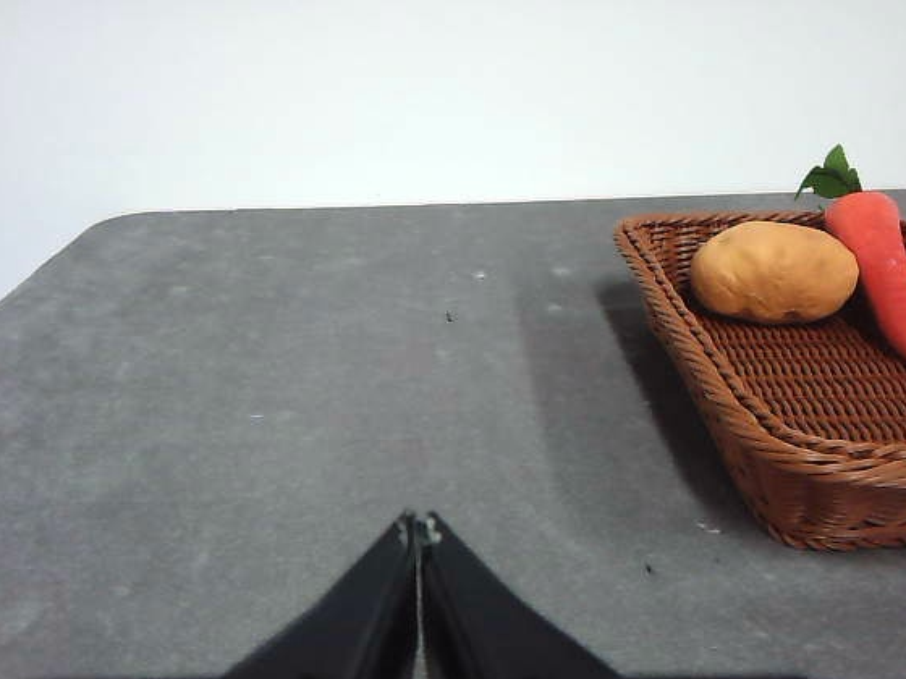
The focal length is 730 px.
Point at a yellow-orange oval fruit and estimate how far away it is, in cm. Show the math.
Location: (764, 270)
Edge pixels: (774, 223), (774, 322)
Span in the image = 322 − 223 = 99 px
Physical span ≈ 5.9 cm
Depth = focal length × physical span ÷ span in the image = 730 × 5.9 ÷ 99 = 43.5 cm
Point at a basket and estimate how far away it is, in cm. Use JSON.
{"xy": [811, 408], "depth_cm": 37.8}
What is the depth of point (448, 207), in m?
0.730
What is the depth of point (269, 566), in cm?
30.4
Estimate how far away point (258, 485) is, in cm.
35.0
